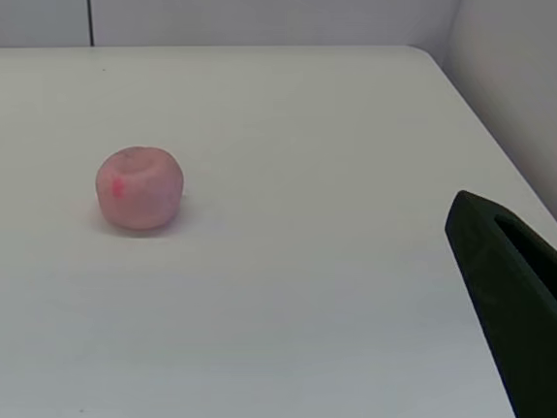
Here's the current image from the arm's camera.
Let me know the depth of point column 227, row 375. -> 33.5 centimeters
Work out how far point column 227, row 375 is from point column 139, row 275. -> 9.5 centimeters
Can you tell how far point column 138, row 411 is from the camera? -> 30.8 centimeters
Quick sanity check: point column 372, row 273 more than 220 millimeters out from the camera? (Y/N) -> Y
